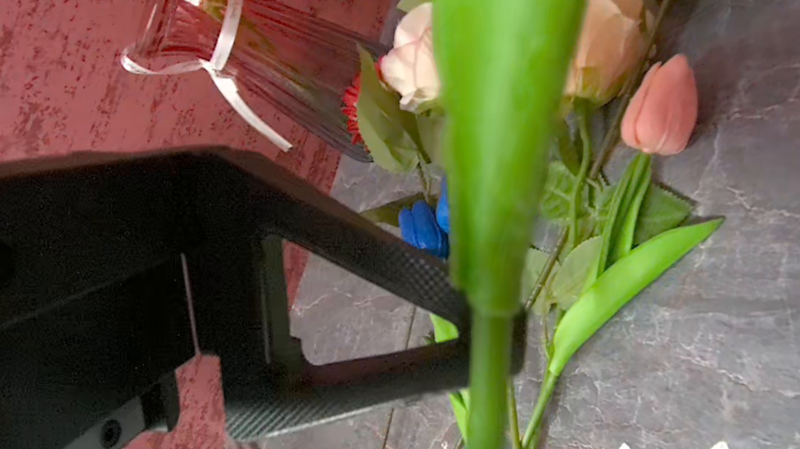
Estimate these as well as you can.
<question>The pink tulip width? Use cm.</question>
<answer>3.2 centimetres</answer>
<question>From where this photo was taken, how far away is the pink tulip? Use cm.</question>
<answer>26.8 centimetres</answer>
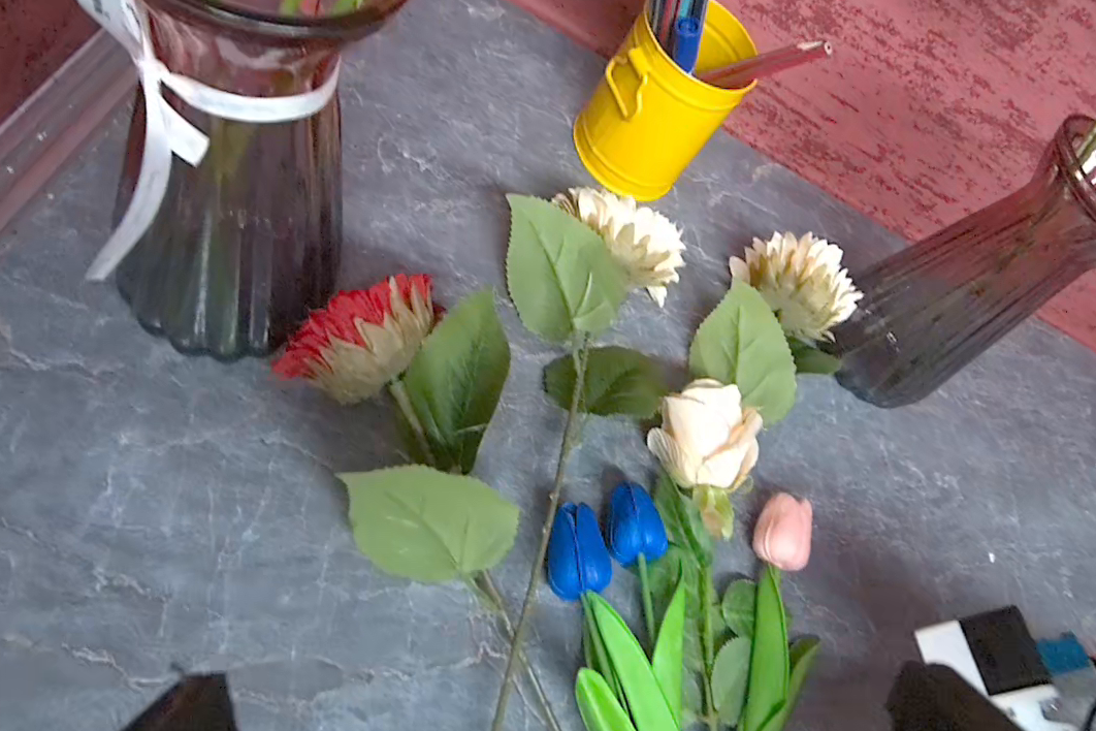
<question>The red sunflower width? Use cm.</question>
<answer>4.7 centimetres</answer>
<question>From where this photo was taken, how far away is the pink tulip? Use cm.</question>
<answer>42.3 centimetres</answer>
